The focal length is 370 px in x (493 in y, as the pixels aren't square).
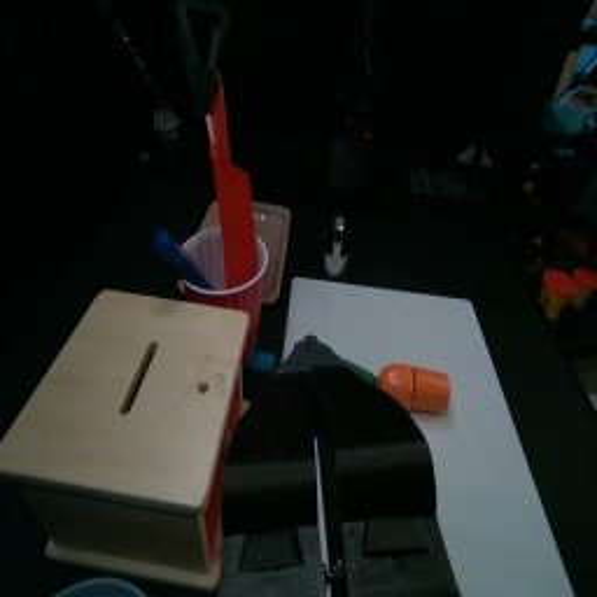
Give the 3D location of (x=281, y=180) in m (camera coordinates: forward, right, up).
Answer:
(0.743, -0.037, 0.184)

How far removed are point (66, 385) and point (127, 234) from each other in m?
0.370

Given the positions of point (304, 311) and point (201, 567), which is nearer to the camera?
point (201, 567)

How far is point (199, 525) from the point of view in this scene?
254mm

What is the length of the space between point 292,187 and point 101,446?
1.821 ft

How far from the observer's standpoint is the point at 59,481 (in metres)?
0.239

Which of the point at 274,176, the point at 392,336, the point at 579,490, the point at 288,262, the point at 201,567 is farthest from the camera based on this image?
the point at 274,176

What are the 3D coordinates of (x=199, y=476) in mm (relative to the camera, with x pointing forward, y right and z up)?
(244, -67, -88)

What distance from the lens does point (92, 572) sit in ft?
1.038

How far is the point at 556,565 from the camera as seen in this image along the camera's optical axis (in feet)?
1.067

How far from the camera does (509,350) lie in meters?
0.492

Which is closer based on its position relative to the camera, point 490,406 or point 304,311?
point 490,406

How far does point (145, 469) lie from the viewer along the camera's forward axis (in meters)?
0.245

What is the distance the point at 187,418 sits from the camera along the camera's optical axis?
0.268 meters

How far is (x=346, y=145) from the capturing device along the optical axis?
2.182ft

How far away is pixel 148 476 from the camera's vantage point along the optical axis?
24.2 cm

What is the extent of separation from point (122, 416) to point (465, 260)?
0.556 m

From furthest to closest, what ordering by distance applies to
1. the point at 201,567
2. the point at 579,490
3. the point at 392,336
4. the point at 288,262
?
the point at 288,262 > the point at 392,336 > the point at 579,490 > the point at 201,567

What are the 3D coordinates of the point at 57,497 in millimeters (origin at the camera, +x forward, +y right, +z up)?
(261, -175, -106)

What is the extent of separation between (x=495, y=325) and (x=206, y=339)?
0.418 m

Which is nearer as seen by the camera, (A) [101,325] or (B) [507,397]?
(A) [101,325]

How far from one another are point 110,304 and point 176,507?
16.7 cm

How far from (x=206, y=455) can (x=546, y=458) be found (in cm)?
36.5
